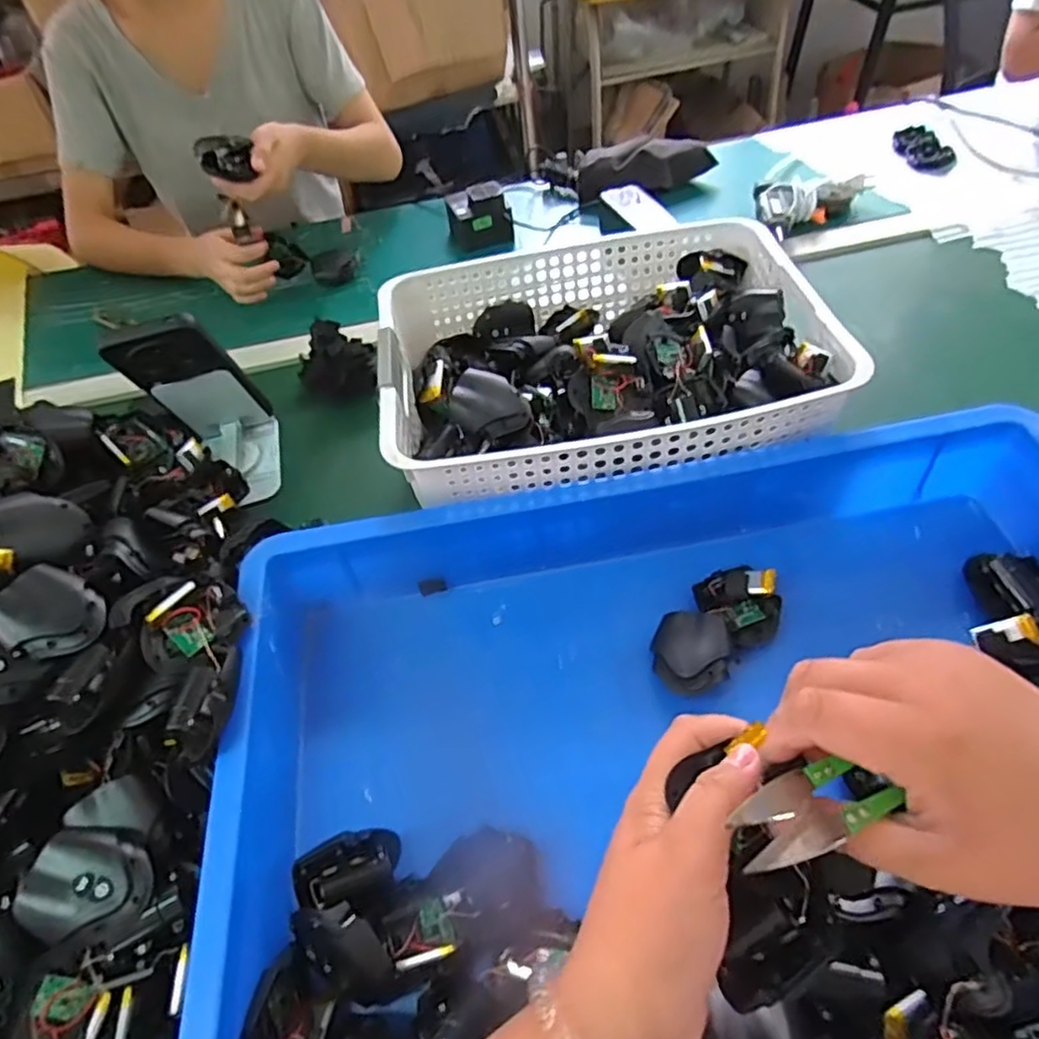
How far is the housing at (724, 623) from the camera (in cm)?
46.2
